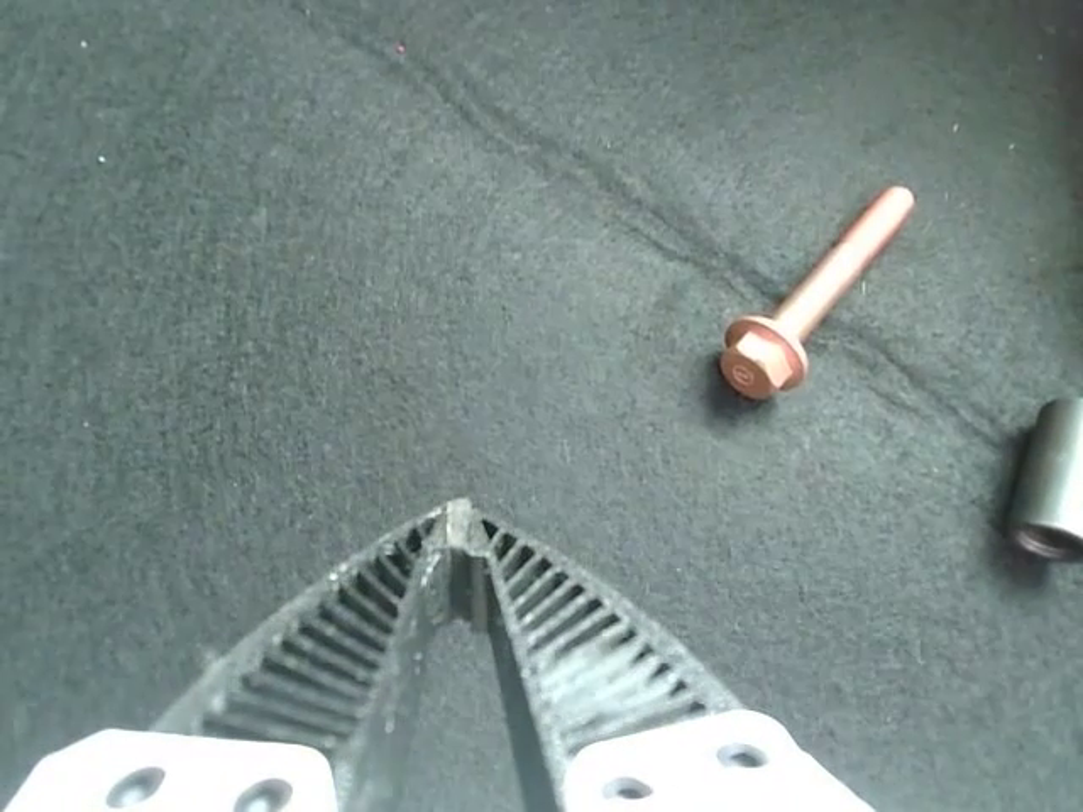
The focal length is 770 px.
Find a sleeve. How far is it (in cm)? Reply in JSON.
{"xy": [1050, 479], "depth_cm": 16.4}
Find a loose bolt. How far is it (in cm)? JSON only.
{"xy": [816, 293], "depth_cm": 17.3}
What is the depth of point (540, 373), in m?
0.169
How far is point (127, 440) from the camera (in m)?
0.157
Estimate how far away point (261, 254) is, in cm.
17.3
